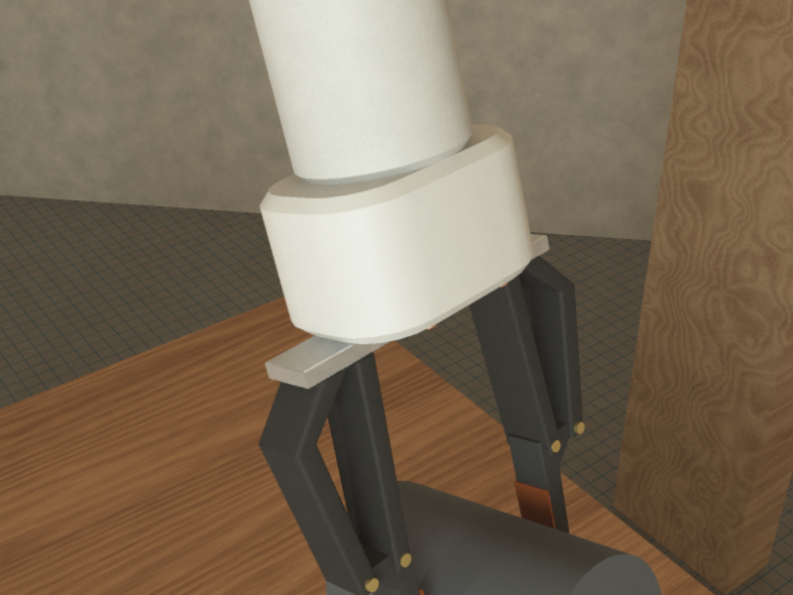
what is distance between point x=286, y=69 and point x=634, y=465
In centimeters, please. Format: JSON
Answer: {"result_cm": 173.3}
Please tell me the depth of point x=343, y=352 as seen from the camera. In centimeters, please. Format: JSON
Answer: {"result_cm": 32.9}
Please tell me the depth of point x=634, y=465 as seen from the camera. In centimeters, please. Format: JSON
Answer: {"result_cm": 194.5}
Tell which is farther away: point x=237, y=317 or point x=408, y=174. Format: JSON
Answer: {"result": "point x=237, y=317"}
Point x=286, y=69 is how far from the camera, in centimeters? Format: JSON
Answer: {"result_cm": 31.5}
